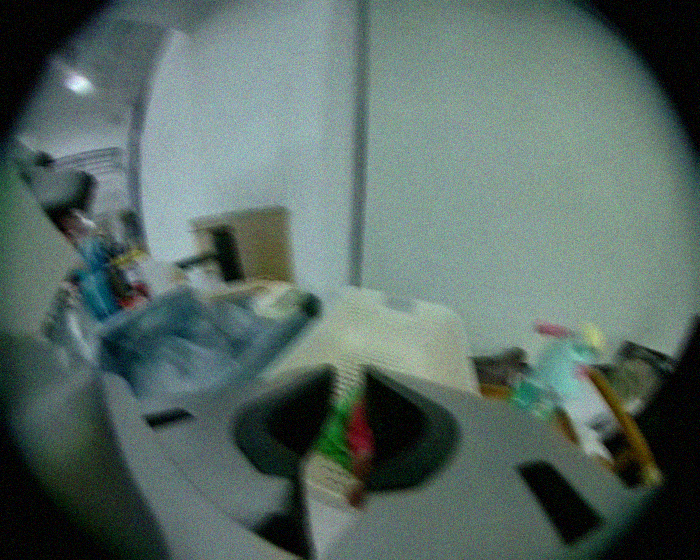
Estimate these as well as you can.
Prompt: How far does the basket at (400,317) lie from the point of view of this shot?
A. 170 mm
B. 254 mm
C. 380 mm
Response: C. 380 mm

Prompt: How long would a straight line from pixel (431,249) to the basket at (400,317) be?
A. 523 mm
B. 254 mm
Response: B. 254 mm

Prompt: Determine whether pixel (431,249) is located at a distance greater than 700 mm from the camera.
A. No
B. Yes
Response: A. No

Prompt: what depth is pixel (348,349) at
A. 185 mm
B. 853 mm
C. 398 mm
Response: C. 398 mm

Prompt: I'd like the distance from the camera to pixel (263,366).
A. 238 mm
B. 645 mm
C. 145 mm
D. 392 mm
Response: A. 238 mm

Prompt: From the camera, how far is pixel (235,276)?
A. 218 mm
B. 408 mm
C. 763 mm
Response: B. 408 mm

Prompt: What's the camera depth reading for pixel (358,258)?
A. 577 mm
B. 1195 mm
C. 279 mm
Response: A. 577 mm

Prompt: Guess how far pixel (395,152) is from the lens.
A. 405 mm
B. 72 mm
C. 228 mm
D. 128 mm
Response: A. 405 mm

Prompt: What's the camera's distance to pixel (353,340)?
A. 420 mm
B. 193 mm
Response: A. 420 mm

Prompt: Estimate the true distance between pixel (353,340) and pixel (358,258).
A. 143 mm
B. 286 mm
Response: B. 286 mm

